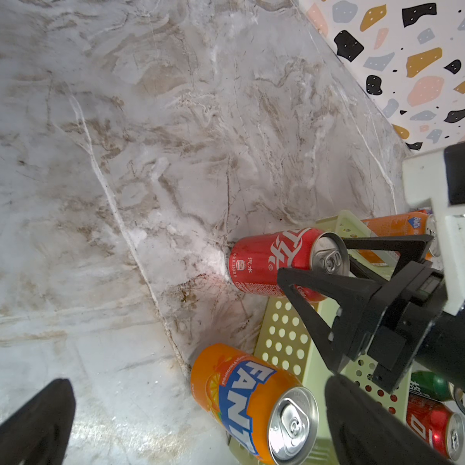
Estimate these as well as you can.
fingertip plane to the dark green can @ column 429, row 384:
169 millimetres
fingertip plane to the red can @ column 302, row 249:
138 millimetres
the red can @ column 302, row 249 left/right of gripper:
Right
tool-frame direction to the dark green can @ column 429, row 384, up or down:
Down
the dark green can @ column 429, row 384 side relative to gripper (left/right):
Right
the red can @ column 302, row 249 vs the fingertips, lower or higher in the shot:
Higher
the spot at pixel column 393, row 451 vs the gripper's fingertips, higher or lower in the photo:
Lower
